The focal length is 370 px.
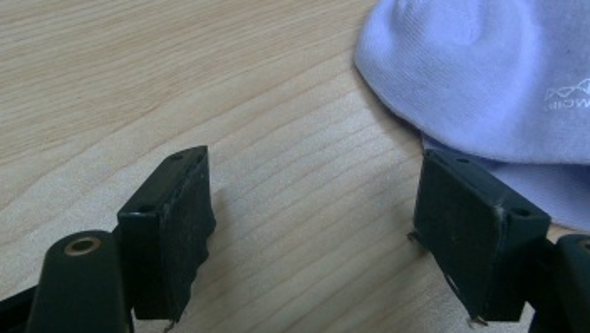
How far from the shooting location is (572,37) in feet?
0.390

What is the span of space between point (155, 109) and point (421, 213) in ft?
0.292

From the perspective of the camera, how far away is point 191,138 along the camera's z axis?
0.382 feet

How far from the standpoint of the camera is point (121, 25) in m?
0.135

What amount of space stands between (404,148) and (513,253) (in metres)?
0.057

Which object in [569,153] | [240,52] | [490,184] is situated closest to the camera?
[490,184]

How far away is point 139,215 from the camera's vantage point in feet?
0.202

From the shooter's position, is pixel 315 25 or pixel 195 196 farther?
pixel 315 25

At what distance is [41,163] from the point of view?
11.1 centimetres

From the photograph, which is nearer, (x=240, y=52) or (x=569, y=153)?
(x=569, y=153)

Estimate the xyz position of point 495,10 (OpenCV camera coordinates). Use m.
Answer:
(0.069, -0.054, 0.127)

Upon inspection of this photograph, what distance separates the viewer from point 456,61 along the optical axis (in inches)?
4.72

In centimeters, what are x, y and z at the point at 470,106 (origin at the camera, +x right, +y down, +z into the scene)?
(5.5, -1.9, 11.6)

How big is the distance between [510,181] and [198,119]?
100 millimetres

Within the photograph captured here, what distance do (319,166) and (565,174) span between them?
0.248 feet

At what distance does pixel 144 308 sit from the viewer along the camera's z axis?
6.5cm

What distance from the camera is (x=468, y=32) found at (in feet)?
0.410

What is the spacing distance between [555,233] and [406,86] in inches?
2.44

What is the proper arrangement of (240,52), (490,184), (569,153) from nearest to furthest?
(490,184), (569,153), (240,52)

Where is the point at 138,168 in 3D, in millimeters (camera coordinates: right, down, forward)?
(-49, 1, 111)

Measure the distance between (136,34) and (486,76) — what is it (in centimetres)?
12.4

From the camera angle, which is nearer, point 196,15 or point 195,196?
point 195,196

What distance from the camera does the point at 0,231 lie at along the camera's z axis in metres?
0.101
